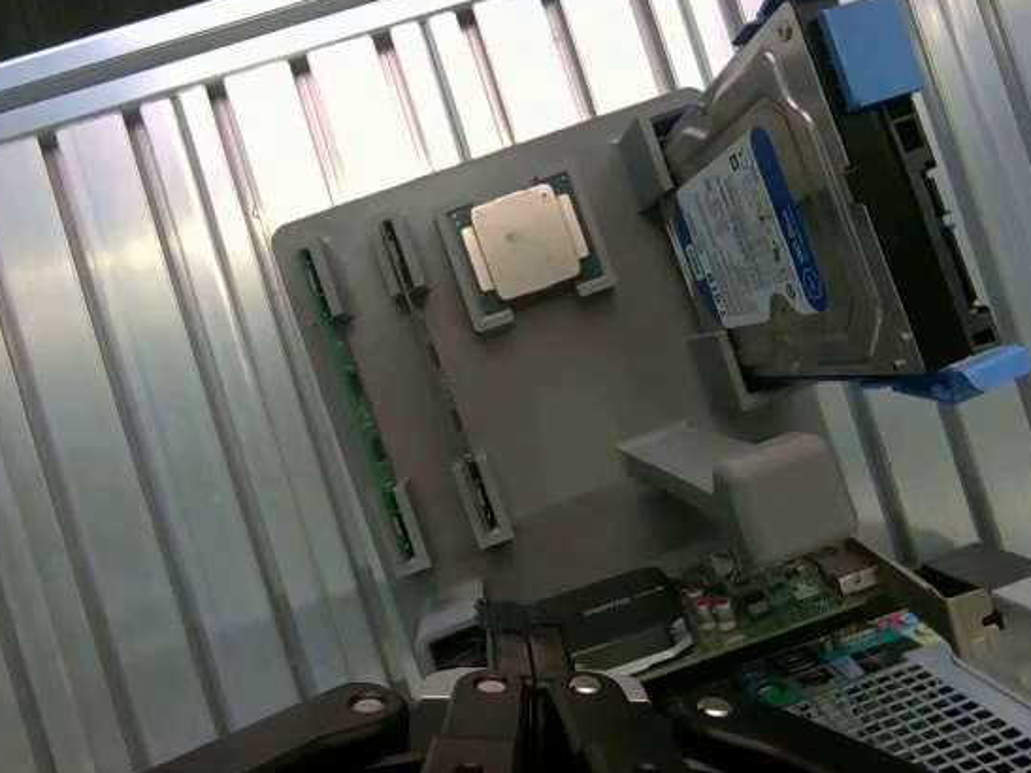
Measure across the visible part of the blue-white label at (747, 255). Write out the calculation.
True size ≈ 5.9 cm
Edge pixels: (716, 160), (768, 321)
Size in the image = √((768 − 716)² + (321 − 160)²) = 169 px
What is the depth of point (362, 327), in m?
0.328
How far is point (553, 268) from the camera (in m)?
0.317
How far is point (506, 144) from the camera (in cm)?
34.0
